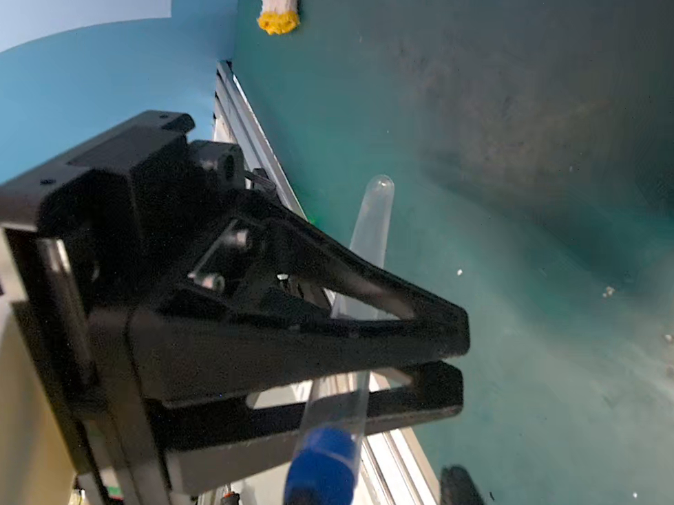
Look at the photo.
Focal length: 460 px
What lateral and vertical jog brings the TCP onto the line toward the blue stopper at column 325, row 461 (cm)? Roughly is fine.
=> left: 1, up: 1
